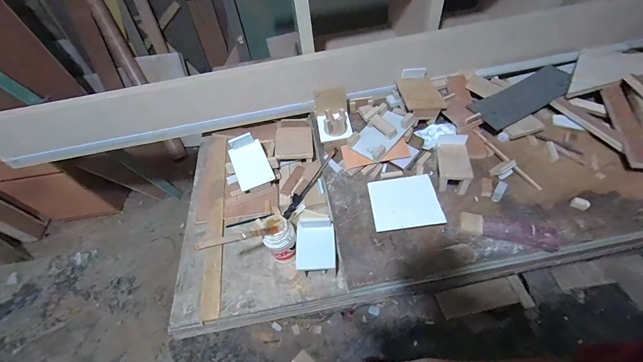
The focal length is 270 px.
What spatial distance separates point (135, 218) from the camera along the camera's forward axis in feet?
6.158

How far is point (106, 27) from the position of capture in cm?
182.1

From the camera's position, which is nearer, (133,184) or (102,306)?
(102,306)

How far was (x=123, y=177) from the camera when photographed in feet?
5.897

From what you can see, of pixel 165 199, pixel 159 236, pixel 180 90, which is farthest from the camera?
pixel 165 199

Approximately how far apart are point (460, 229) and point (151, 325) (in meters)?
1.614

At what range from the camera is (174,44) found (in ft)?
7.026

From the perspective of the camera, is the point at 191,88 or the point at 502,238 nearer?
the point at 502,238

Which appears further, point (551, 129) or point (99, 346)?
point (99, 346)

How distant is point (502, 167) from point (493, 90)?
1.246ft

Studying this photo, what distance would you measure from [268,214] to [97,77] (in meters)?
2.256

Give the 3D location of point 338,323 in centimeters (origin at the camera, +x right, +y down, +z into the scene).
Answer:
(8.3, 69.4, 131.6)

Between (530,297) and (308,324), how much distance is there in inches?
40.99

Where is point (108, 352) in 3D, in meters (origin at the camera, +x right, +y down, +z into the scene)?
(-1.068, 0.860, 1.356)

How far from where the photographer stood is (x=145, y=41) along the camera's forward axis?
2001mm

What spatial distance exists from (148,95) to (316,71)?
67.7cm

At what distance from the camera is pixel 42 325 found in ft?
4.791

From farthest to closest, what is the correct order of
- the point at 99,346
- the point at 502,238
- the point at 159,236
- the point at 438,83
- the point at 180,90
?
1. the point at 159,236
2. the point at 99,346
3. the point at 180,90
4. the point at 438,83
5. the point at 502,238

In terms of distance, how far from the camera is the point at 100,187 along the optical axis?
5.820 feet

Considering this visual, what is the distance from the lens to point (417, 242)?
64.8 cm

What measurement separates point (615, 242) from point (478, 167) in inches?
13.14

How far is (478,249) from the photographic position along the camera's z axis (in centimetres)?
62.6

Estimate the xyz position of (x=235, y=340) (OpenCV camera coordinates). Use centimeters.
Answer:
(-42.2, 78.5, 133.2)
